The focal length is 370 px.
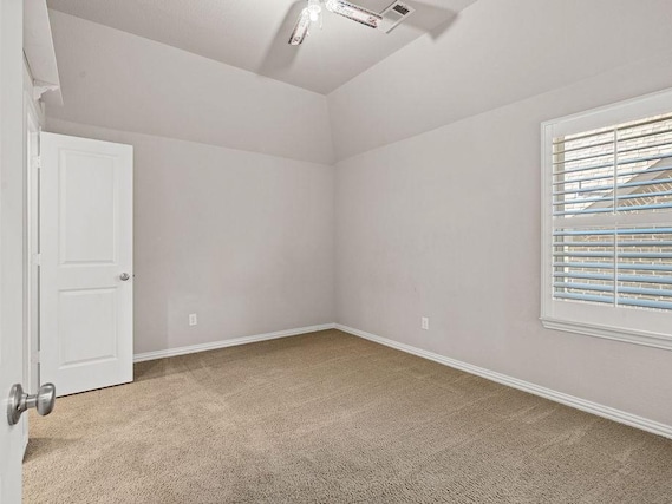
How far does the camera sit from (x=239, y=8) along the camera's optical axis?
2741 mm

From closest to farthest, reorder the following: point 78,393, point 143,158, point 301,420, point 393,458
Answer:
point 393,458 < point 301,420 < point 78,393 < point 143,158

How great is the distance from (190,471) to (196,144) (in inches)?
129

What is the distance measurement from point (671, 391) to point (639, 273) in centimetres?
74

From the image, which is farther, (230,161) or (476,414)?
(230,161)

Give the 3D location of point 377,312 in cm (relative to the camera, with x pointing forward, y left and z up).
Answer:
(455, -51, -73)

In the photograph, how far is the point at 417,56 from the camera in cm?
327

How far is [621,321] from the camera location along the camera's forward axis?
2498 millimetres

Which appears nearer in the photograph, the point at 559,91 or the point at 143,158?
the point at 559,91

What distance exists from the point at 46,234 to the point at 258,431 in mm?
2225

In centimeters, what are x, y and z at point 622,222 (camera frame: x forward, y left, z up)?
(249, -193, 20)

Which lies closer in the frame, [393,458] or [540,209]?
[393,458]

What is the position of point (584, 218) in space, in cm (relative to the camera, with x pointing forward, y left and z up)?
(269, -179, 24)

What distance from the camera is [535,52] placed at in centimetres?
269

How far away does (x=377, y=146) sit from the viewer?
14.7 ft

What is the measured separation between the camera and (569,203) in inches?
108

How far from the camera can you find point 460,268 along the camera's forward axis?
11.7 feet

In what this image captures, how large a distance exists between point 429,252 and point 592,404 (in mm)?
1861

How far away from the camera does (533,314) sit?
3011 millimetres

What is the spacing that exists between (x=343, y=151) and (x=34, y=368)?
12.6 feet

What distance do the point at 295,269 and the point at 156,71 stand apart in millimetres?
2647

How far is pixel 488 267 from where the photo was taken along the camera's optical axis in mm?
3334

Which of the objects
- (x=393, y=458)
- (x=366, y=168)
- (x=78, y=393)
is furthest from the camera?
(x=366, y=168)
